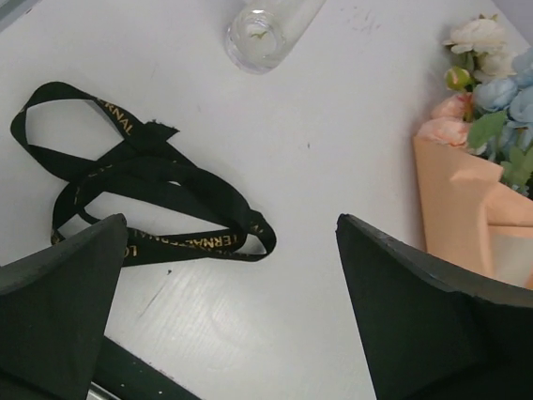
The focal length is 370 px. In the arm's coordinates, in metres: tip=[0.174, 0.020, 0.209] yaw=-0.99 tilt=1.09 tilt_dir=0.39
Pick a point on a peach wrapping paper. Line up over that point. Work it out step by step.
Peach wrapping paper: at (467, 207)
Going straight down, the gripper lands at: (158, 235)
Error right in the image: about 0.307 m
Error up in the image: about 0.031 m
Image right, in the arm's axes = (cos(yaw), sin(yaw)) = (cos(-0.99), sin(-0.99)) = (0.549, -0.836)
Image up, in the arm's axes = (-sin(yaw), cos(yaw)) = (0.836, 0.549)
Move = error right * image right + error up * image up = 0.307 * (0.549, -0.836) + 0.031 * (0.836, 0.549) = (0.194, -0.240) m
New position = tip + move = (0.174, 0.020) + (0.194, -0.240) = (0.368, -0.220) m
Distance to move = sqrt(0.194^2 + (-0.240)^2) = 0.309 m
Lined up already (within 0.02 m)? 0.309 >= 0.02, so no
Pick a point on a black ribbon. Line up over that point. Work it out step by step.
Black ribbon: at (144, 169)
Going straight down, the gripper lands at: (158, 235)
Error right in the image: about -0.016 m
Error up in the image: about 0.058 m
Image right, in the arm's axes = (cos(yaw), sin(yaw)) = (cos(-0.99), sin(-0.99)) = (0.549, -0.836)
Image up, in the arm's axes = (-sin(yaw), cos(yaw)) = (0.836, 0.549)
Move = error right * image right + error up * image up = -0.016 * (0.549, -0.836) + 0.058 * (0.836, 0.549) = (0.040, 0.045) m
New position = tip + move = (0.174, 0.020) + (0.040, 0.045) = (0.214, 0.065) m
Distance to move = sqrt(0.040^2 + 0.045^2) = 0.060 m
Lined up already (within 0.02 m)? 0.060 >= 0.02, so no
